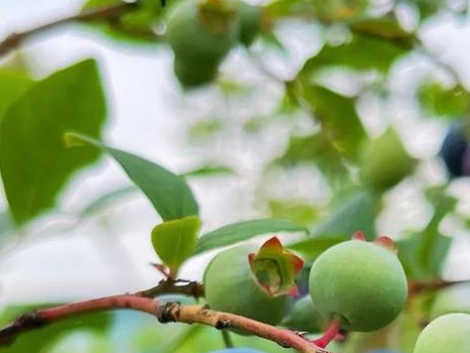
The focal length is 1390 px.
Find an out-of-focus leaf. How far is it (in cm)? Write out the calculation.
Location: (44, 136)
Endpoints: (12, 213), (87, 60)
Span in pixels = sqrt((87 - 12)^2 + (213 - 60)^2) = 170 px
Physical span ≈ 2.5 cm
Depth = focal length * physical span / span in pixels = 1390 * 2.5 / 170 = 20.4 cm
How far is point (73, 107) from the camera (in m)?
0.200
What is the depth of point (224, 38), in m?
0.208
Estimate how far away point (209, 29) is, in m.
0.207
